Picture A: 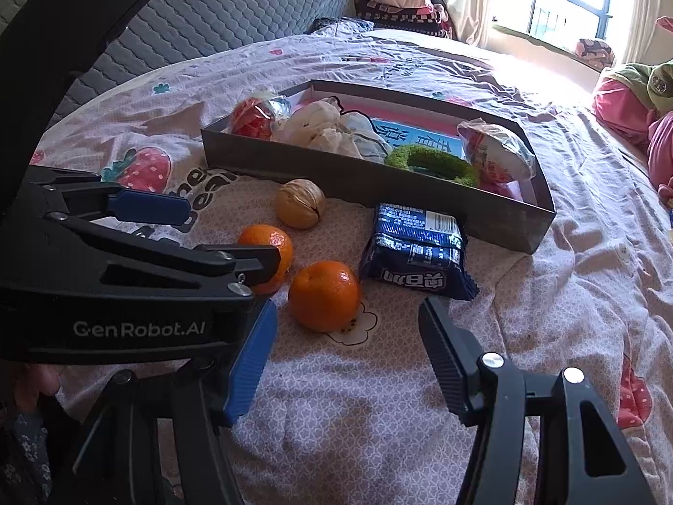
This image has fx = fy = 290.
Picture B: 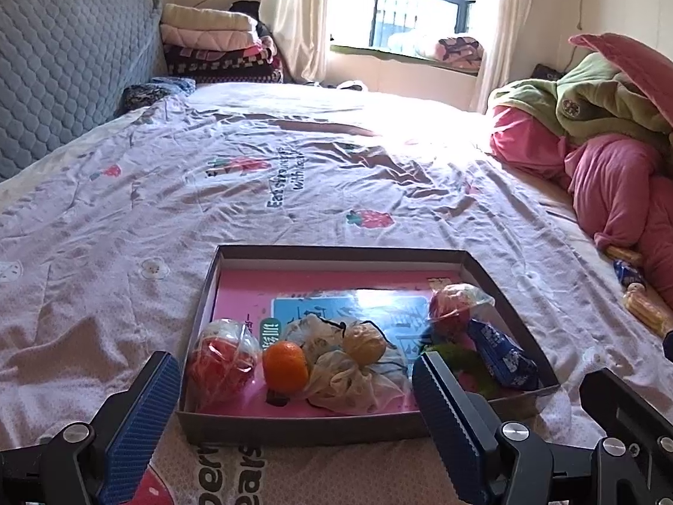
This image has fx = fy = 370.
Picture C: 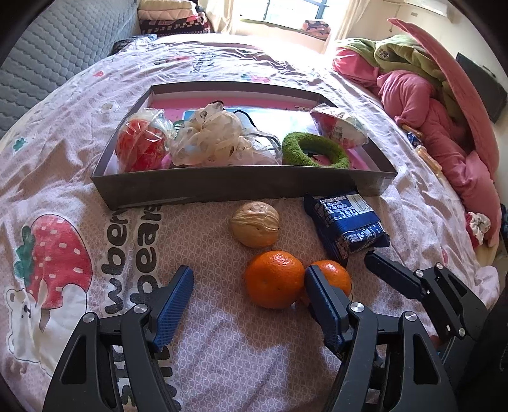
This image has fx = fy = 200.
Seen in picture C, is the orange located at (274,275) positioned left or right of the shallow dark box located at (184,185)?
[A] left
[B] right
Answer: [B]
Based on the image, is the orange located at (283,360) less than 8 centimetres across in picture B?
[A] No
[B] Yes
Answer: [B]
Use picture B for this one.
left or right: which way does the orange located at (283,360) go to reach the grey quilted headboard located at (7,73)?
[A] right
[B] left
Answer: [B]
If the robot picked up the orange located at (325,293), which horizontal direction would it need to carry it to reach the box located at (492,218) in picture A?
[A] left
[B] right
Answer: [B]
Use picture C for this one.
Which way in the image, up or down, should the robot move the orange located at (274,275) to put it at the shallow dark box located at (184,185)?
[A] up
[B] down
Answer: [A]
